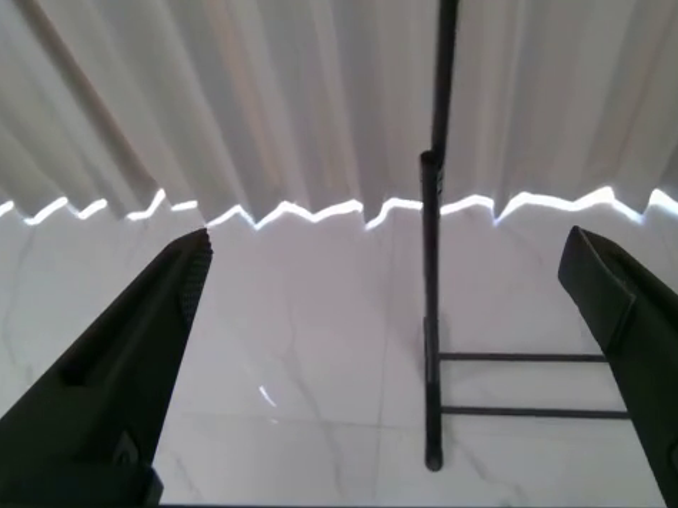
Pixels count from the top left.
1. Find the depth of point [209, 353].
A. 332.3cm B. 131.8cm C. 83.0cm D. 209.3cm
B
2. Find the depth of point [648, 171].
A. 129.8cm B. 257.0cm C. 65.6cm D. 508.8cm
A
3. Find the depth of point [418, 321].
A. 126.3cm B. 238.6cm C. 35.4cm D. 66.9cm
A
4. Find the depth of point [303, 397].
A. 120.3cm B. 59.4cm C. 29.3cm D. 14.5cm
A
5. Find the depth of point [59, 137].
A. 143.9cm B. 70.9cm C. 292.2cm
A
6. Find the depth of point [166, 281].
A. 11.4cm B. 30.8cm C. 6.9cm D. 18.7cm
D
